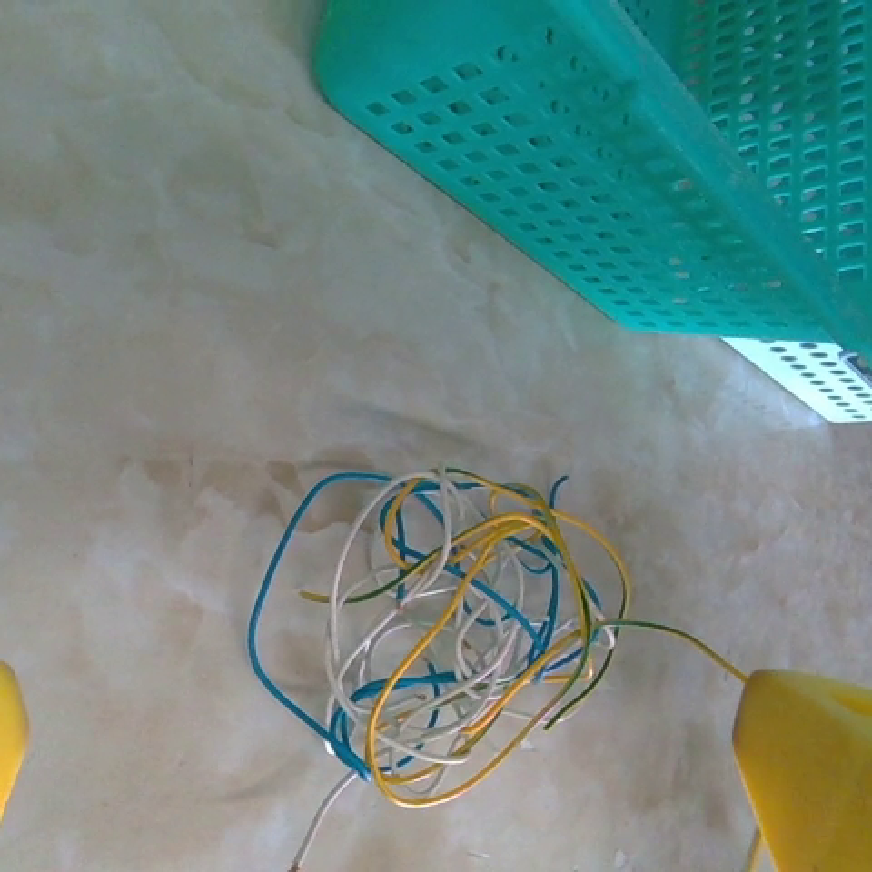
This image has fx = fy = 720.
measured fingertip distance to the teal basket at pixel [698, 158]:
146 mm
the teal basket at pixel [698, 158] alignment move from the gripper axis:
right 75 mm, up 59 mm
